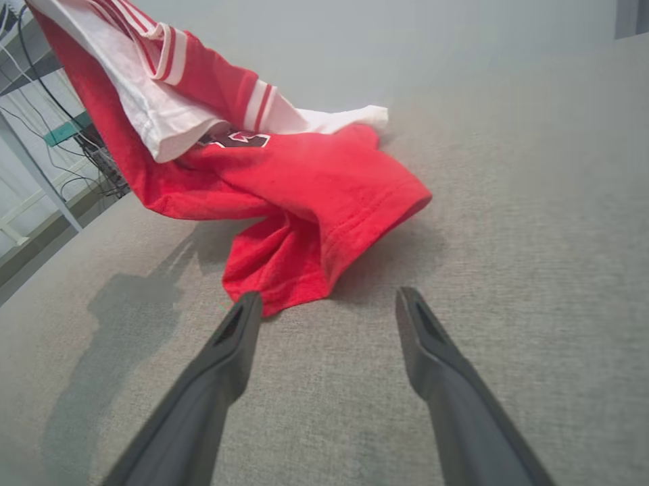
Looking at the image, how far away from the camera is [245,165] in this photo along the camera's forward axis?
0.22 meters

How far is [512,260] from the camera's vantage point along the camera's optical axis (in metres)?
0.16

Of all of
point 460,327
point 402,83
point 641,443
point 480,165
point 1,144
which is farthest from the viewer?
point 1,144

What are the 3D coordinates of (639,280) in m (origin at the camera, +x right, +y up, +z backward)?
(0.128, -0.015, -0.131)

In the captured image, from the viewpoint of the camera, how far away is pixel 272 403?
16.6 cm

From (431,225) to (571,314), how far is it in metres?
0.09

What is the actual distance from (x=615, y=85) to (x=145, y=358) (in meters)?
0.39

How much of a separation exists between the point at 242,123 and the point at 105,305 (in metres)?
0.21

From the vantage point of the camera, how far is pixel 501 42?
601 mm

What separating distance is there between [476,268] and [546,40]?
62.2cm

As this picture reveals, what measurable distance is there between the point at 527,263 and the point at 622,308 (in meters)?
0.04

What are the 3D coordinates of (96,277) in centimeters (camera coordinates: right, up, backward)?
(-24.4, -3.7, -35.2)

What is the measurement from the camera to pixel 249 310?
0.09 metres

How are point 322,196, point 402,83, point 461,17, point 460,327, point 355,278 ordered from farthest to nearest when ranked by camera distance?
point 402,83 → point 461,17 → point 355,278 → point 322,196 → point 460,327

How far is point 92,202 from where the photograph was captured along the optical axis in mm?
2346

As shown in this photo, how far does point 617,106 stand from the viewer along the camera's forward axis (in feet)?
0.71

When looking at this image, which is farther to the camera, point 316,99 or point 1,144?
point 1,144

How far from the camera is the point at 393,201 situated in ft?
0.53

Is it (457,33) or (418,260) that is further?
(457,33)

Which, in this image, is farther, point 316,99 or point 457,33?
point 316,99

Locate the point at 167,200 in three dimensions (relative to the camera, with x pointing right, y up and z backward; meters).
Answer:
(-0.107, 0.029, -0.230)

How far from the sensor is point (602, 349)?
0.12 meters

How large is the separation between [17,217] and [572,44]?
272.3cm
